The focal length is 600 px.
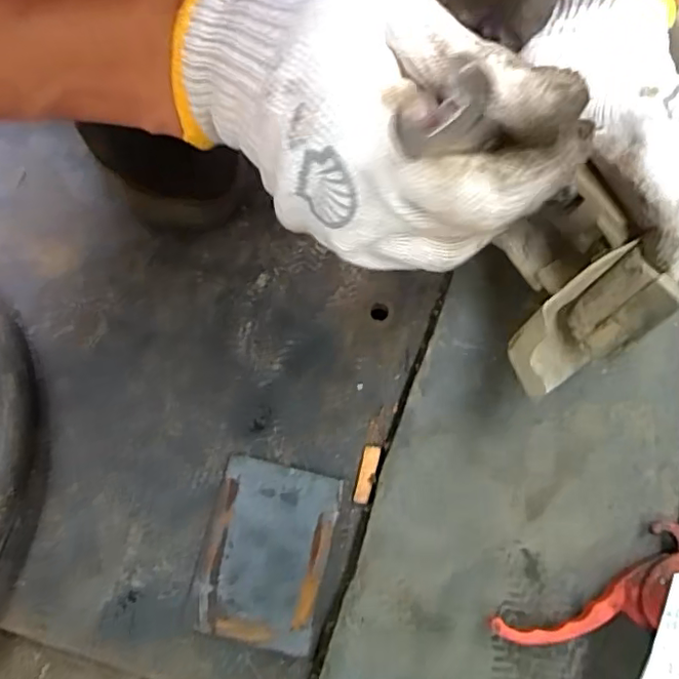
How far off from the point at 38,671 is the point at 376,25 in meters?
0.377

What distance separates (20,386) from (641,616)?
1.216 feet

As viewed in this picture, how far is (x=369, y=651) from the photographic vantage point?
0.313 m

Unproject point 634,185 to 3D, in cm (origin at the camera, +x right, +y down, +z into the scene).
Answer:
(13.4, -7.0, 27.2)

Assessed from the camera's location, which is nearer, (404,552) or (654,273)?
(654,273)

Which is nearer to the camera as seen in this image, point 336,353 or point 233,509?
point 233,509

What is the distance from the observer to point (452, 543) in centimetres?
33.0

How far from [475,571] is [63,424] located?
262mm

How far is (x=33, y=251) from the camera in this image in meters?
0.406

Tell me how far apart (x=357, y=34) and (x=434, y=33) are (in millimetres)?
25

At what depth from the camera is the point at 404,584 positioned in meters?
0.324

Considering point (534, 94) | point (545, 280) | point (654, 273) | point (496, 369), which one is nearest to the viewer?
point (534, 94)

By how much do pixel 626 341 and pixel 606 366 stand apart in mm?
73

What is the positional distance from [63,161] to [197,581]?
306mm

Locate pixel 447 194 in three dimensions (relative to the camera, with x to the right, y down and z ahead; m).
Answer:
(0.035, -0.046, 0.191)

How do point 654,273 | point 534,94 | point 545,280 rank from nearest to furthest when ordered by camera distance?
point 534,94, point 654,273, point 545,280

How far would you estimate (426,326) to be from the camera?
38.9 centimetres

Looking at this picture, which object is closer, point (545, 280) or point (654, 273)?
point (654, 273)

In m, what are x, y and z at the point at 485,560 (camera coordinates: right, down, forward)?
(0.081, 0.122, 0.329)

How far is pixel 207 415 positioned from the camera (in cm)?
37.4

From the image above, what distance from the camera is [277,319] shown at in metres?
0.391

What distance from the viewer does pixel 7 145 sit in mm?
436

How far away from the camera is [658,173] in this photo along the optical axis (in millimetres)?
264
